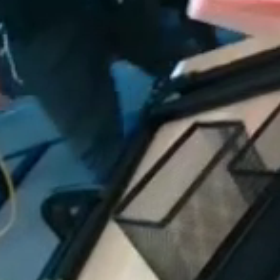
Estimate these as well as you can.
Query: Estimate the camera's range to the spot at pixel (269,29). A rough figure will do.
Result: Maybe 0.31m.
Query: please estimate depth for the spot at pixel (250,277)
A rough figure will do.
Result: Around 0.42m.
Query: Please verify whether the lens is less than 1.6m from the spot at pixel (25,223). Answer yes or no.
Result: No
